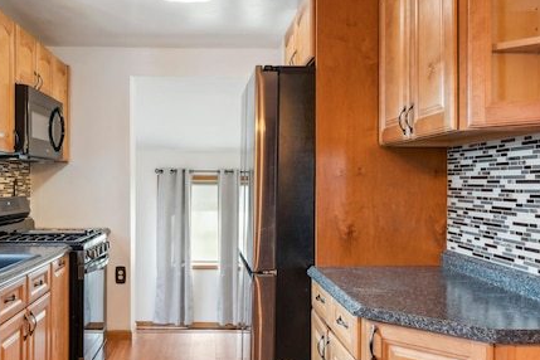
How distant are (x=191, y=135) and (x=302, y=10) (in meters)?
3.03

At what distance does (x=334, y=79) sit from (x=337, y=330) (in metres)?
1.08

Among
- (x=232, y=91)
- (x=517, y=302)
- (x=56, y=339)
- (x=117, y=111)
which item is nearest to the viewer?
(x=517, y=302)

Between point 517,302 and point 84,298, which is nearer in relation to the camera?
point 517,302

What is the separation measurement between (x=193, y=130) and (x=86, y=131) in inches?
67.4

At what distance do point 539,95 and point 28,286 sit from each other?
2.08 metres

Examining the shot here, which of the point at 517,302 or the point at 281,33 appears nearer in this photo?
the point at 517,302

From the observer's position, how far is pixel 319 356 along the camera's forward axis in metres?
1.88

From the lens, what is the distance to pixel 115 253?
10.9 ft

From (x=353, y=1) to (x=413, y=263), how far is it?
1222 millimetres

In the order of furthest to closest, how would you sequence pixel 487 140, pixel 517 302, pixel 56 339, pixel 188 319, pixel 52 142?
pixel 188 319 → pixel 52 142 → pixel 56 339 → pixel 487 140 → pixel 517 302

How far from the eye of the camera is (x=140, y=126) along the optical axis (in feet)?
15.8

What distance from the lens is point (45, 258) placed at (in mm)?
2074

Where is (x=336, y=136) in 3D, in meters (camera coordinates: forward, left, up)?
(2.03, -0.30, 0.20)

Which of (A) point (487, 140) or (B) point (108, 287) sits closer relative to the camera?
(A) point (487, 140)

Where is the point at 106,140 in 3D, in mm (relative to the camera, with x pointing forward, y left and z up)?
(3356, 1298, 314)

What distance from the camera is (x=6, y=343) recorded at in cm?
166

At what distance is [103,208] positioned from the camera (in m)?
3.34

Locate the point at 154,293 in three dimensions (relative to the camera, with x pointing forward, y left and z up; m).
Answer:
(5.57, 1.51, -1.49)

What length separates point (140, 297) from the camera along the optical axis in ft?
18.4

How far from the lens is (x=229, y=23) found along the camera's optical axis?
2948mm

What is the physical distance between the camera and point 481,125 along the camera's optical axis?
140 centimetres

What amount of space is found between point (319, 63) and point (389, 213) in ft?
2.47
